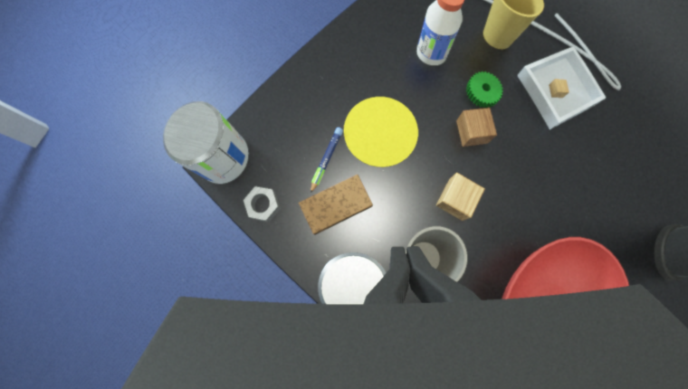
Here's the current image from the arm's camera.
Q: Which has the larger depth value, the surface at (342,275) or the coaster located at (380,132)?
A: The coaster located at (380,132).
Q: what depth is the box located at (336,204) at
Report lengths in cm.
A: It's about 45.2 cm away.
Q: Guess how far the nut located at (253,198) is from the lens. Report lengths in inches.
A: Maybe 18.3 in.
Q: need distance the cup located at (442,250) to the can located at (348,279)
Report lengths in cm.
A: Best guess: 15.3 cm.
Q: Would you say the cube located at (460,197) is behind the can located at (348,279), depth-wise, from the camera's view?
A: Yep
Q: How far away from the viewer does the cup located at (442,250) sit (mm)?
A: It's 441 mm away.
